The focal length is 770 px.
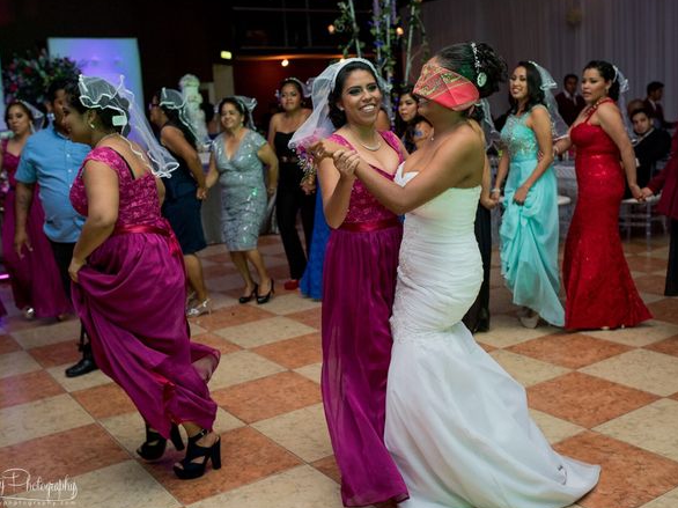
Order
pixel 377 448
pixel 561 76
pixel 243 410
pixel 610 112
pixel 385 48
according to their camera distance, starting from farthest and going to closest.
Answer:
pixel 561 76 > pixel 385 48 > pixel 610 112 > pixel 243 410 > pixel 377 448

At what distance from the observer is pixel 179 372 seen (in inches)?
115

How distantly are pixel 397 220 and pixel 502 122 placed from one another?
8.56 metres

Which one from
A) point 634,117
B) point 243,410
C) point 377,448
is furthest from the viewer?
point 634,117

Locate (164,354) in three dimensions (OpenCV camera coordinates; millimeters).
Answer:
(-655, 379, 2891)

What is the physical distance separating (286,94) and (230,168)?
720 mm

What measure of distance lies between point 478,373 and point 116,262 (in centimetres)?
142

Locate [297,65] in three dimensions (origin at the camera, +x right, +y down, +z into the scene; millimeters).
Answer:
(-865, -3976, 16211)

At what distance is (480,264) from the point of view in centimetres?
266

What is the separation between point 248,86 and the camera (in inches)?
616

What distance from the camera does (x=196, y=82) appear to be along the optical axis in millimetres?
8403

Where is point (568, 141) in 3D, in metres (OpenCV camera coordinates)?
(1.47, -0.72, 4.89)

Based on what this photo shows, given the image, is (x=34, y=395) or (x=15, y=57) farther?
(x=15, y=57)

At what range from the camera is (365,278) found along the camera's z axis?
105 inches

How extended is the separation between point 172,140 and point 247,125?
894 mm

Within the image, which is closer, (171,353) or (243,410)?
(171,353)

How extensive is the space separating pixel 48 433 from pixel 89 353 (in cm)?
92

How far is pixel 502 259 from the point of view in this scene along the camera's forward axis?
489 cm

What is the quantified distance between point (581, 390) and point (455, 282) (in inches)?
59.5

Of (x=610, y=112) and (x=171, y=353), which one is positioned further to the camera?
(x=610, y=112)

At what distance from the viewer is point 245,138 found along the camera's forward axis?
5872 mm

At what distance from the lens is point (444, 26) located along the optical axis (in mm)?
15961

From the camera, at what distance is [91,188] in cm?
284
